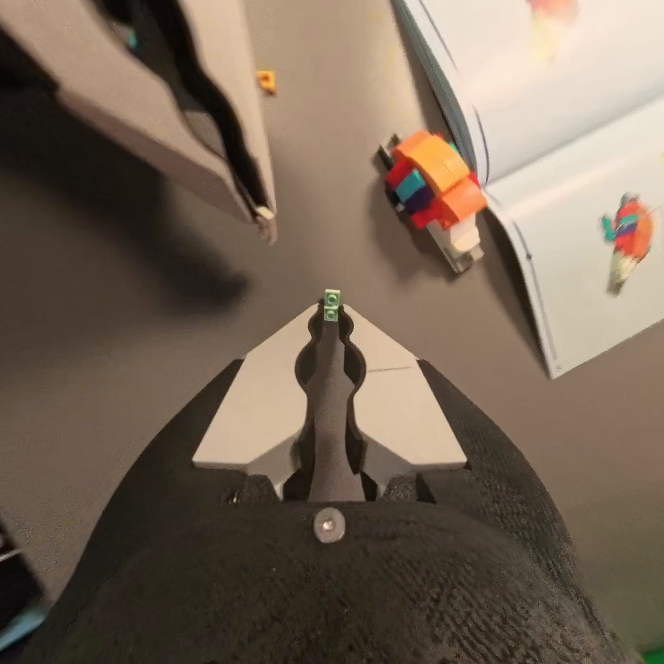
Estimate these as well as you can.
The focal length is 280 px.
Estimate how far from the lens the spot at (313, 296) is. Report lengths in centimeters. 15.5 cm
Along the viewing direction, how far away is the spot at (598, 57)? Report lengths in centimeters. 14.4 cm
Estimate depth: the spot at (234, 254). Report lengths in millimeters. 149 mm
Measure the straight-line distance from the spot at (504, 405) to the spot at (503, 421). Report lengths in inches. 0.4 in
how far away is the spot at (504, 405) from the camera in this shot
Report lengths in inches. 6.8 in
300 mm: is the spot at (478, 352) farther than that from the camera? No
